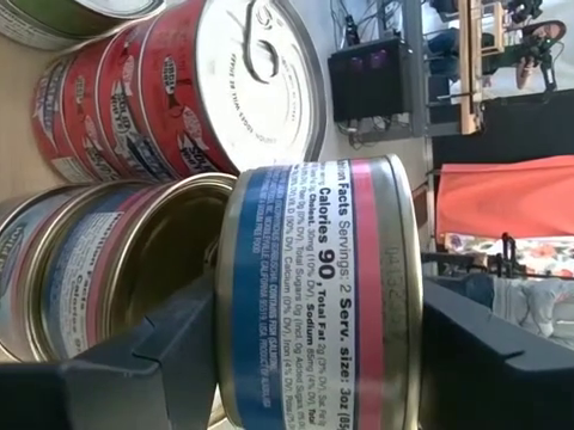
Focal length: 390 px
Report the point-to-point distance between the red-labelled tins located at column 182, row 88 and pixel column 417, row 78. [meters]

2.80 meters

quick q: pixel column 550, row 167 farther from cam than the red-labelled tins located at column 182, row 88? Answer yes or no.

Yes

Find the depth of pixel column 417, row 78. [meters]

2.64 meters

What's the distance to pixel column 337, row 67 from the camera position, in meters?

2.64 meters

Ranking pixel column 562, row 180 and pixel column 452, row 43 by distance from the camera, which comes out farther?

Pixel column 562, row 180

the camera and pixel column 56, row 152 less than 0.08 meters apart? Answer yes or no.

No

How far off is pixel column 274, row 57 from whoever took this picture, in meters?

0.16 meters

